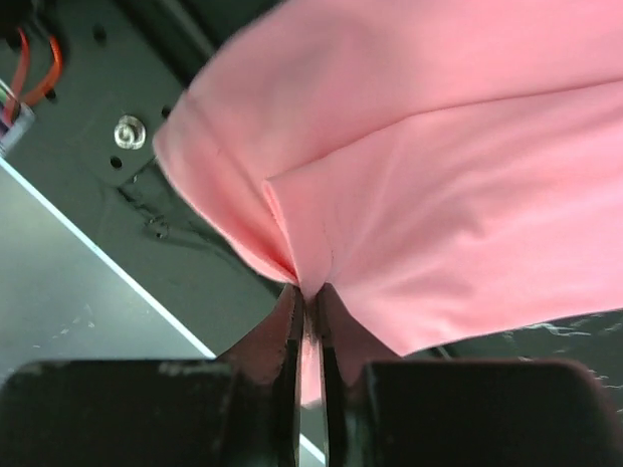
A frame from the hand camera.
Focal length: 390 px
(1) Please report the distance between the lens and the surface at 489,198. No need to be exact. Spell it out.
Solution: eighteen centimetres
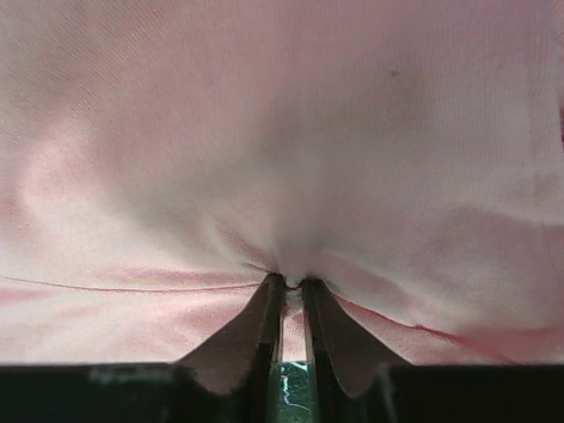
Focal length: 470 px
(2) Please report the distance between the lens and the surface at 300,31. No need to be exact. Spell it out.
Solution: nine centimetres
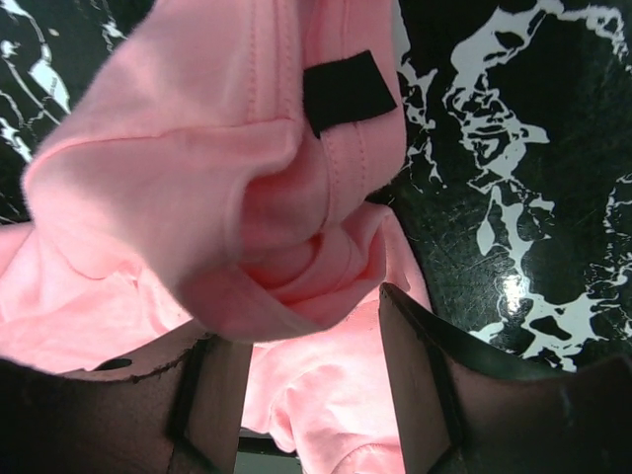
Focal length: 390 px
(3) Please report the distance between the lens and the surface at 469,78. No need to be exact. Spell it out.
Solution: twelve centimetres
